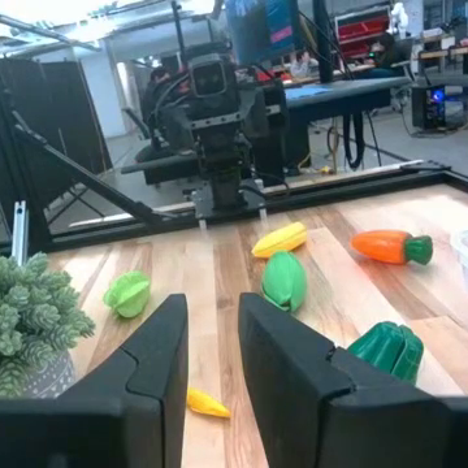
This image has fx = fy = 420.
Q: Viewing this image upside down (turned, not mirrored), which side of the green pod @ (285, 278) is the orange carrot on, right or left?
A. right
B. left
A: B
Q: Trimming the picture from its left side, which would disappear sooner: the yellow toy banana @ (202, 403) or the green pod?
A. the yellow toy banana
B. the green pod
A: A
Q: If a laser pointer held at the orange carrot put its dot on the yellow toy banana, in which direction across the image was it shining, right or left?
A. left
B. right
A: A
